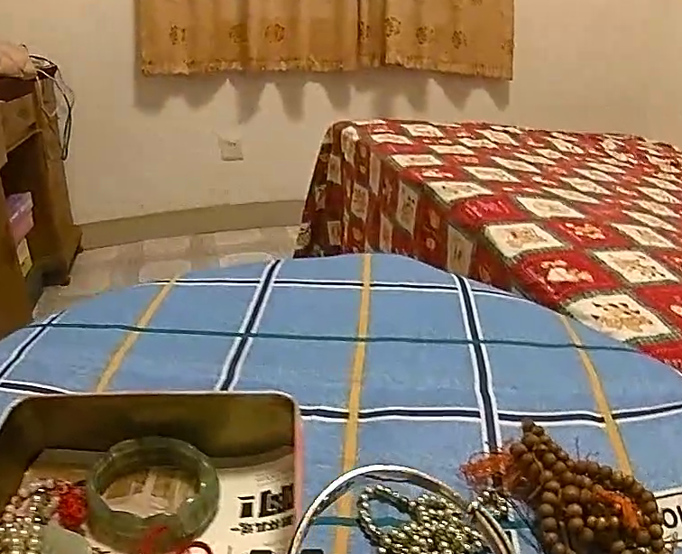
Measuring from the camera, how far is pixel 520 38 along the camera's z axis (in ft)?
7.275

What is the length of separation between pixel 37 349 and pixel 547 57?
2.493 meters

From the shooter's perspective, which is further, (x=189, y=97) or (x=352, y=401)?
(x=189, y=97)

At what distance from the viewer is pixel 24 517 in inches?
8.32

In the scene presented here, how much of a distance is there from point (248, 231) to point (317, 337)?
197.4 cm

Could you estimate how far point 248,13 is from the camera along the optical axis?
1.911 metres

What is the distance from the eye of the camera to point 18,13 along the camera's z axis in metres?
1.694

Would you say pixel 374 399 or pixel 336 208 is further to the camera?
pixel 336 208

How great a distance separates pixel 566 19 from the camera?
2205mm

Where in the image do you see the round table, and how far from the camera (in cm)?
(455,362), 35.2 cm

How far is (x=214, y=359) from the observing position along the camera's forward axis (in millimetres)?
350

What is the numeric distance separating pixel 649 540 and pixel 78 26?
7.321 ft

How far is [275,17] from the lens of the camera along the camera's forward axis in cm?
194.2

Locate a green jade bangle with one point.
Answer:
(152, 493)

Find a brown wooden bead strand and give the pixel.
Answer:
(590, 502)

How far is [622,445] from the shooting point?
28.3cm

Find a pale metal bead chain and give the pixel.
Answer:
[423, 538]

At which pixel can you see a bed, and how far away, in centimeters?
(680, 253), 62.3 centimeters

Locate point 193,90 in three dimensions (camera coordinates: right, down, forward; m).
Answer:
(-0.543, -0.754, 2.047)

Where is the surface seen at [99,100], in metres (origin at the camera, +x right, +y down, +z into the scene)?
(-0.892, -0.735, 1.952)

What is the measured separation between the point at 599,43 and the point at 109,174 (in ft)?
7.363

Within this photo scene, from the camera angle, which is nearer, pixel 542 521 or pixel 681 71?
pixel 542 521
